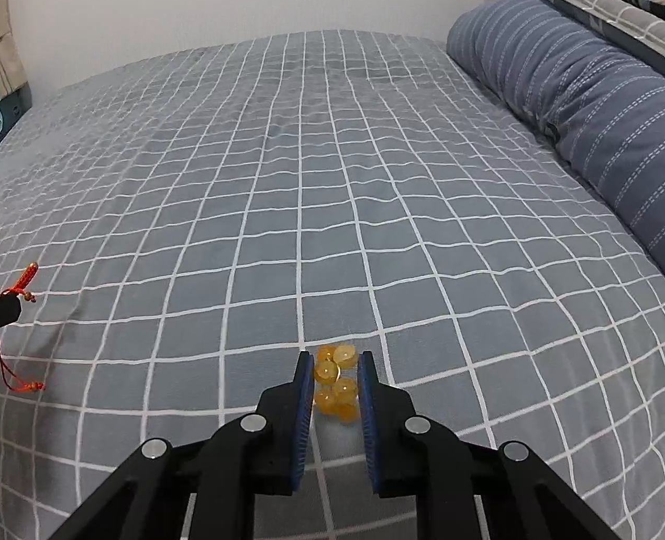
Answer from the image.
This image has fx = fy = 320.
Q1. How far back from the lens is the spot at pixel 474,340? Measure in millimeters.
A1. ~187 millimetres

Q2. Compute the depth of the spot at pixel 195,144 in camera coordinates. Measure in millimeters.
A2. ~403 millimetres

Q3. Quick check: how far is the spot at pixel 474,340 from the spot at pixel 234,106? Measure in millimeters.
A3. ~529 millimetres

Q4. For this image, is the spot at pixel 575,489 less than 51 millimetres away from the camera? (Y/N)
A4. N

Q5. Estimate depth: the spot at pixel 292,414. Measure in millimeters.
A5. ~75 millimetres

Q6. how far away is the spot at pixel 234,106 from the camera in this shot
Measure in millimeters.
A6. ~501 millimetres

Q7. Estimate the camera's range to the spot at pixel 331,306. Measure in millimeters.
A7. ~208 millimetres

